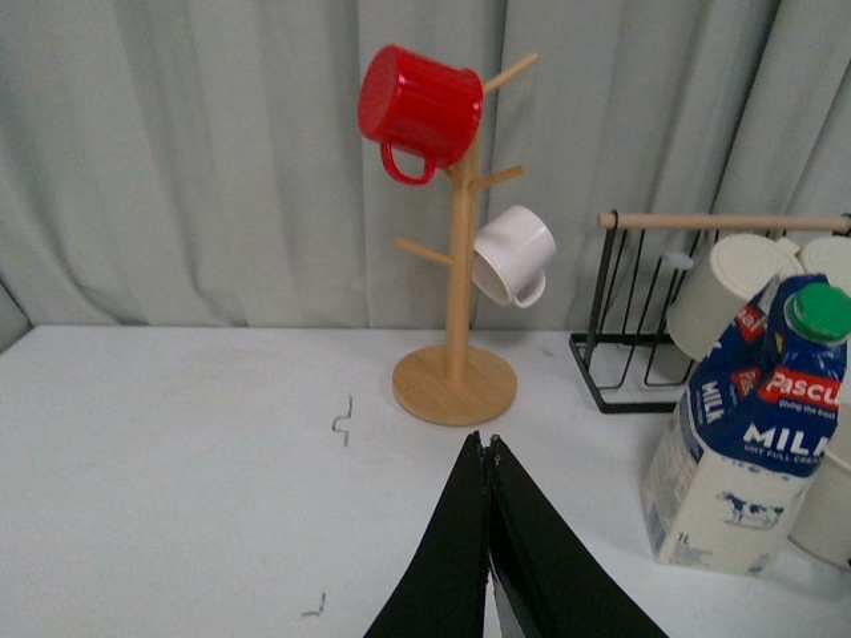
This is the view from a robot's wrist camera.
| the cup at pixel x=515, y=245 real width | 3.3 inches. |
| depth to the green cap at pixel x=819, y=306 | 10.7 inches. |
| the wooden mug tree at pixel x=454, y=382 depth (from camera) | 20.9 inches. |
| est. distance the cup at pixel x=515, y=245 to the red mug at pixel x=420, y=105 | 6.3 inches. |
